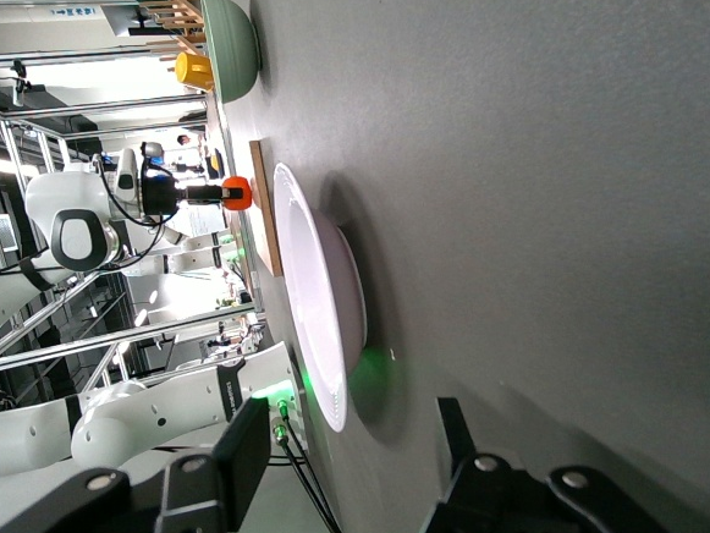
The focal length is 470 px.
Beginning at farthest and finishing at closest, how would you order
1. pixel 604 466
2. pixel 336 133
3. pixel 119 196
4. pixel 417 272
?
pixel 119 196 > pixel 336 133 > pixel 417 272 > pixel 604 466

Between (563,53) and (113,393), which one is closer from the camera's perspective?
(563,53)

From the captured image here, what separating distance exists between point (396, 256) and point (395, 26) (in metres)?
0.116

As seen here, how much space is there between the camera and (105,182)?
75.9 centimetres

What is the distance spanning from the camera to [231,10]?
56.5 centimetres

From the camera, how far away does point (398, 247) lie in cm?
25.8

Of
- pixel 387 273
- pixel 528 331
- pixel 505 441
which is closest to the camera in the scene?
pixel 528 331

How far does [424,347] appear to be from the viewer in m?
0.251

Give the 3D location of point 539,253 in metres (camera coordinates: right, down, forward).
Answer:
(0.057, -0.004, 0.144)

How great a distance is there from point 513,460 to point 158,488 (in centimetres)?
13.2

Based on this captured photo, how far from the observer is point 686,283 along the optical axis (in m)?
0.099

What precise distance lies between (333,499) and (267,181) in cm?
53.0

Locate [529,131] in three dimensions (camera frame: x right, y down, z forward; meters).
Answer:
(0.052, -0.040, 0.137)

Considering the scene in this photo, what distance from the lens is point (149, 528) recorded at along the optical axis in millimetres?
106

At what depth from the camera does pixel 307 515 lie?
828 mm

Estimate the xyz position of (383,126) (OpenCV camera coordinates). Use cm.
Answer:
(1.5, -7.3, 24.5)

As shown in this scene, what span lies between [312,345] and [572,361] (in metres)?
0.334

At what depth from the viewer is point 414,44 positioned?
0.194 meters

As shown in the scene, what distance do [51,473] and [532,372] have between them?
983 millimetres

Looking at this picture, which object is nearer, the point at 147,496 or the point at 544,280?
the point at 147,496

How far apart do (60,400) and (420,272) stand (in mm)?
898

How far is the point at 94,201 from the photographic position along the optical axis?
2.568 ft

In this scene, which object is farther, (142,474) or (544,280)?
(142,474)
